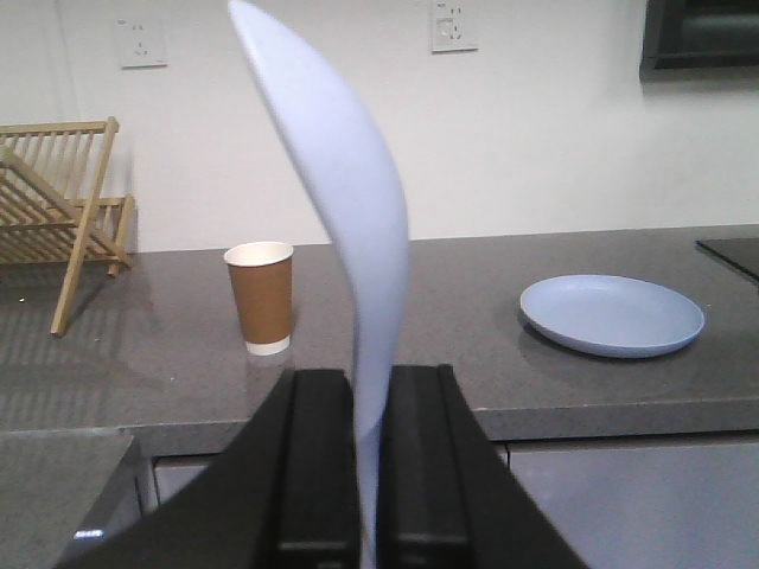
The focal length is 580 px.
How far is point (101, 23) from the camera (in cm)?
106.3
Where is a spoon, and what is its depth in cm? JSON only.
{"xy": [333, 141], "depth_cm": 10.1}
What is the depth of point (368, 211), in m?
0.102
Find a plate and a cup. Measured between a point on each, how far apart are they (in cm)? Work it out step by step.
Plate: at (601, 314), depth ≈ 80.7 cm
Cup: at (259, 266), depth ≈ 70.8 cm
Gap in the image plane ≈ 45.8 cm
Depth gap = 80.7 − 70.8 = 9.9 cm
Straight-line distance = √(gap in the image plane² + depth gap²) = √(45.8² + 9.9²) = 46.9 cm
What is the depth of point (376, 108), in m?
1.101
